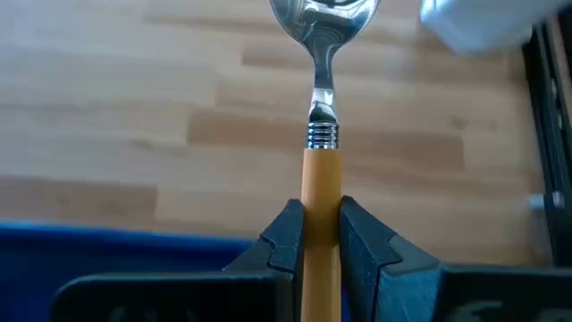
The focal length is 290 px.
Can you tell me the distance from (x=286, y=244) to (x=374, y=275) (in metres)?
0.02

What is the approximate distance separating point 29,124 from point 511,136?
50.3 centimetres

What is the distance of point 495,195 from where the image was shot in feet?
1.00

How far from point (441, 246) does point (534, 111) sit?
200mm

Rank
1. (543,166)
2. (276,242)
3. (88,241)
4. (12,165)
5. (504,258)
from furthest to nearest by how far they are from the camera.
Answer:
(543,166) > (504,258) > (12,165) > (88,241) > (276,242)

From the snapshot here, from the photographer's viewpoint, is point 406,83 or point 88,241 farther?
point 406,83

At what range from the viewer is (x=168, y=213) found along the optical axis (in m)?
0.27

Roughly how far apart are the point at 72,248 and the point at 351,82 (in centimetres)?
30.8

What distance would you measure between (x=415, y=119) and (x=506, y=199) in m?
0.13

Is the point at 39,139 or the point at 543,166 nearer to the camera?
the point at 39,139

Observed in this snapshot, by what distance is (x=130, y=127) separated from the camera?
0.930 ft

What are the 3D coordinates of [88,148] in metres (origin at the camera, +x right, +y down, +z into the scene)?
(-0.194, -0.013, 0.275)

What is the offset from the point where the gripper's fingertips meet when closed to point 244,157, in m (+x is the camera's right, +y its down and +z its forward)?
(-0.057, -0.022, 0.178)

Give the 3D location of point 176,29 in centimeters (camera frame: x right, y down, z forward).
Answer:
(-12.5, -14.4, 31.4)

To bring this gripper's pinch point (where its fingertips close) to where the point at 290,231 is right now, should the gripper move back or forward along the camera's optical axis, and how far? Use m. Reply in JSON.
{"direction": "back", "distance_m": 0.032}

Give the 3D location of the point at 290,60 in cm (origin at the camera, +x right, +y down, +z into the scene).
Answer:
(0.0, -11.1, 31.8)

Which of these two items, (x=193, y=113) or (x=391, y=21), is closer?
(x=193, y=113)

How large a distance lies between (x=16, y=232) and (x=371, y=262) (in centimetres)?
29.8

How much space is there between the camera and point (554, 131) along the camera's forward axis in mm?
315

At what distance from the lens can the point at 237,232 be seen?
270 mm

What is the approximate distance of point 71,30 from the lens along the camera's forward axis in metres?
0.30

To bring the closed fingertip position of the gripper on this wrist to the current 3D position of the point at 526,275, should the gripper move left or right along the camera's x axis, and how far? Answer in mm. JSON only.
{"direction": "right", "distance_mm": 18}

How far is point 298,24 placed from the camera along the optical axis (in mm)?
102

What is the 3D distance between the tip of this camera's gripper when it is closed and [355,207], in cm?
1.7

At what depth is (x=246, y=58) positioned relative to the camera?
0.31m

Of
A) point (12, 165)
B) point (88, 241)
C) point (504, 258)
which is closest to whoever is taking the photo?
point (88, 241)

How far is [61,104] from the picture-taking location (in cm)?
28.3
